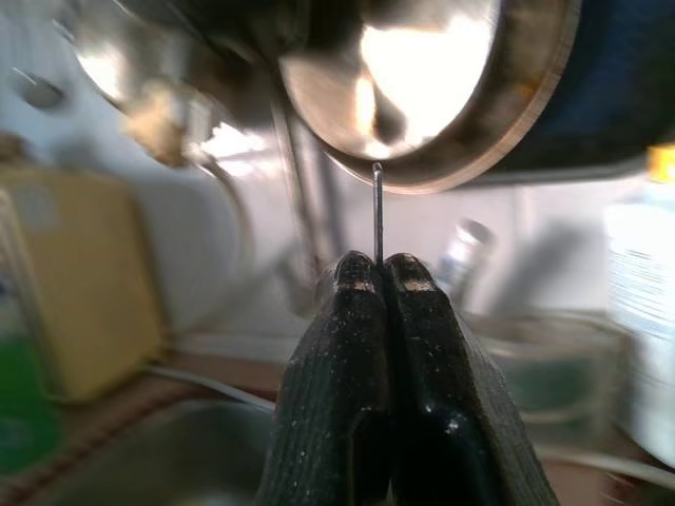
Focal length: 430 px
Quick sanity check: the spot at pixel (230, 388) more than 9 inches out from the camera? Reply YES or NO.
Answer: YES
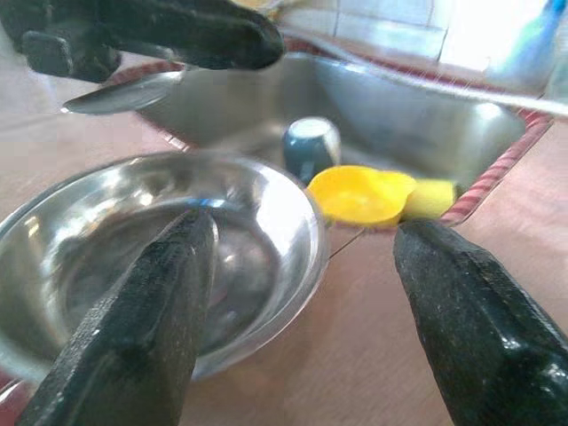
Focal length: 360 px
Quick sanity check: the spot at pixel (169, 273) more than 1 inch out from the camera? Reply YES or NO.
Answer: YES
